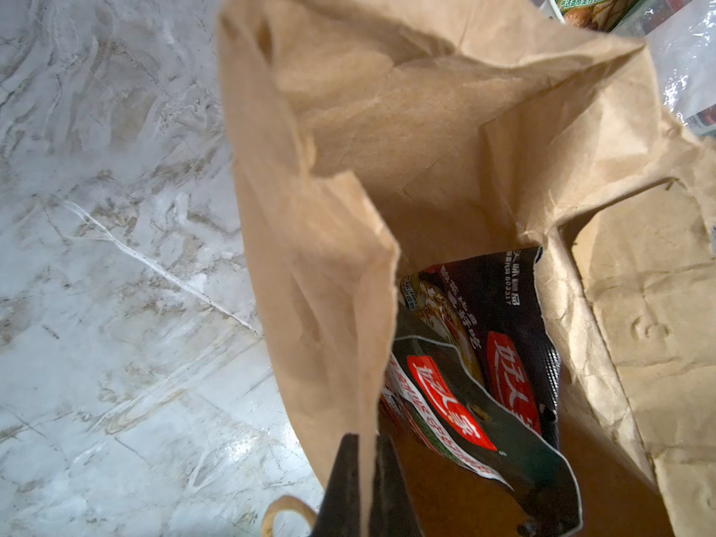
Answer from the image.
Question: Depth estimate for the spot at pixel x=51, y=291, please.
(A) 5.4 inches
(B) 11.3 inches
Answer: (B) 11.3 inches

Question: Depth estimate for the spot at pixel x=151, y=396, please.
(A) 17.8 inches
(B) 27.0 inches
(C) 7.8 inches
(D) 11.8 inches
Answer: (D) 11.8 inches

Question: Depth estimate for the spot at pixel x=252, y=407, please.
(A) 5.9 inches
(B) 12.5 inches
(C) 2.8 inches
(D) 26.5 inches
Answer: (B) 12.5 inches

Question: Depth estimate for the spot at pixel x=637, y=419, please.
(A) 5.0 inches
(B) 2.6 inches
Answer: (A) 5.0 inches

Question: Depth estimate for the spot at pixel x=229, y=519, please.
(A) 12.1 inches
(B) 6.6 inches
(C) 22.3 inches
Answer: (A) 12.1 inches

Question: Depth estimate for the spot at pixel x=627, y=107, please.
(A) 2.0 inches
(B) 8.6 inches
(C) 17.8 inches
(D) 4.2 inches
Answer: (D) 4.2 inches

